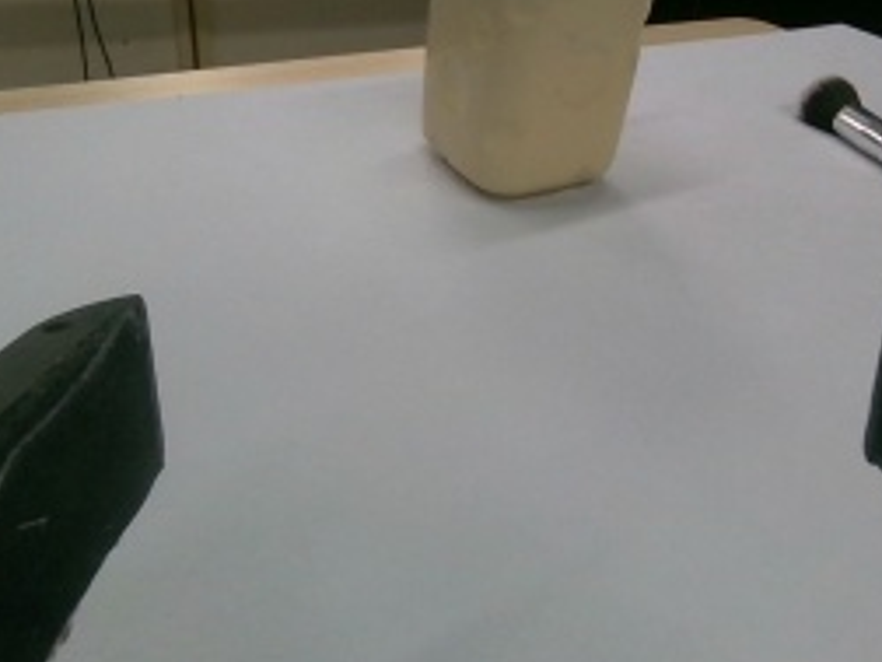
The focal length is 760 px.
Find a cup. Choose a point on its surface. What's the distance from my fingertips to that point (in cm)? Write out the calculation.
Where the fingertips would meet: pixel (503, 323), depth ≈ 11.4 cm
Cup: pixel (533, 19), depth ≈ 30.9 cm
Forward = object depth − fingertip depth = 30.9 − 11.4 = 19.5 cm
Right of the fingertips ≈ 2.9 cm
Down from the fingertips ≈ -11.1 cm
Total distance = √(forward² + right² + down²) = √(19.5² + 2.9² + (-11.1)²) = 22.6 cm
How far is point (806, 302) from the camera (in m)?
0.312
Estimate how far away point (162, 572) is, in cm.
18.8
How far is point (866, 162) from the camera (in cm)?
43.8
